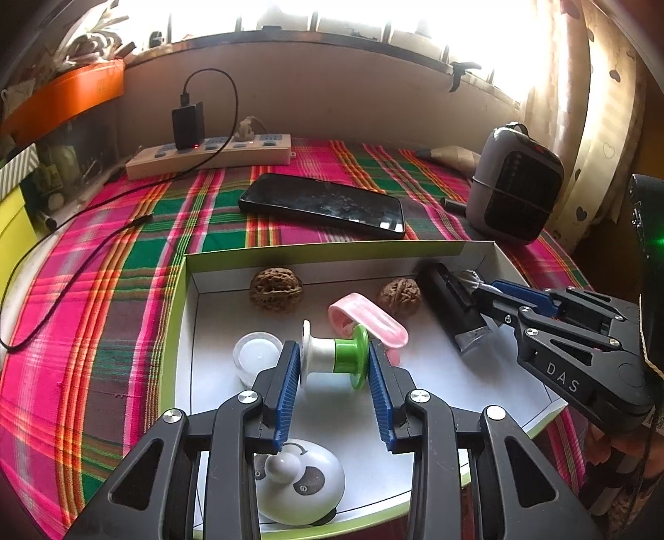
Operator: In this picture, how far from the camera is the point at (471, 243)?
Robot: 18.4 centimetres from the camera.
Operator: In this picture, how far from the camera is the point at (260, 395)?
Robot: 7.7 centimetres from the camera.
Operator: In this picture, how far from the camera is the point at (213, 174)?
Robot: 28.5 centimetres from the camera.
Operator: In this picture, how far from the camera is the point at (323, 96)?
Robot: 38.0 centimetres from the camera.
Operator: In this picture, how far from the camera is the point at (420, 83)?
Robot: 37.5 centimetres from the camera.
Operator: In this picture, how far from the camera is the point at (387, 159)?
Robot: 39.5 centimetres from the camera.
